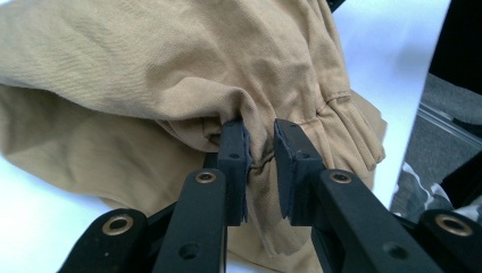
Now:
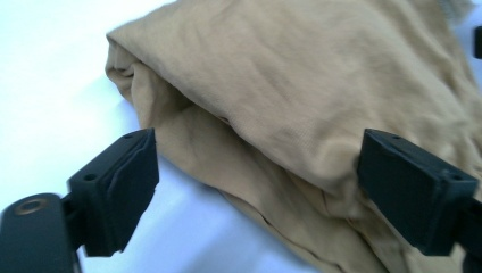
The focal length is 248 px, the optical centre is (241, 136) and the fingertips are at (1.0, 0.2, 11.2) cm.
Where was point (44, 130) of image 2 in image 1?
out of view
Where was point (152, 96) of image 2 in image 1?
[7, 116]
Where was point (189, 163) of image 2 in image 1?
[62, 178]
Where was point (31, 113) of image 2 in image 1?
out of view
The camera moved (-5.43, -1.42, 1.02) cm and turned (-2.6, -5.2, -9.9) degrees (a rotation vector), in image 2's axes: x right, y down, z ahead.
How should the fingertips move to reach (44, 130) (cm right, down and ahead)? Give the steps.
Match in image 1: out of view, so can't triangulate
Depth by eye: about 13.2 cm
Right of the camera = (x - centre x) * depth / focal length = (44 - 241) * 13.2 / 248 = -10.5 cm
Down from the camera = (y - centre y) * depth / focal length = (130 - 136) * 13.2 / 248 = -0.3 cm
From the fingertips = (right, down, depth) - fingertips = (-10.5, -0.3, 13.2) - (1.0, 0.2, 11.2) = (-11.5, -0.5, 2.0) cm
Between the fingers? no
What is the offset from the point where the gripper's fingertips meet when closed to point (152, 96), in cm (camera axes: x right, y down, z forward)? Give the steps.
Match in image 1: (7, 116)
Lens distortion: small
Without the rotation = (7, 116) rotated by (2.6, 5.2, 9.9) degrees = (52, 71)
Shift in x = 52 - 152 = -100 px
Pixels from centre = 52 - 241 = -189 px
Depth = (focal length * move right - pixels from centre * move ahead) / shift = (248 * (-5.43) - (-189) * 1.02) / (-100) = (-1346.64 - (-192.78)) / (-100) = -1153.86 / (-100) = 11.5 cm
Right of the camera = (x - centre x) * depth / focal length = (152 - 241) * 11.5 / 248 = -4.1 cm
Down from the camera = (y - centre y) * depth / focal length = (96 - 136) * 11.5 / 248 = -1.9 cm
From the fingertips = (right, down, depth) - fingertips = (-4.1, -1.9, 11.5) - (1.0, 0.2, 11.2) = (-5.1, -2.1, 0.3) cm
Between the fingers? no
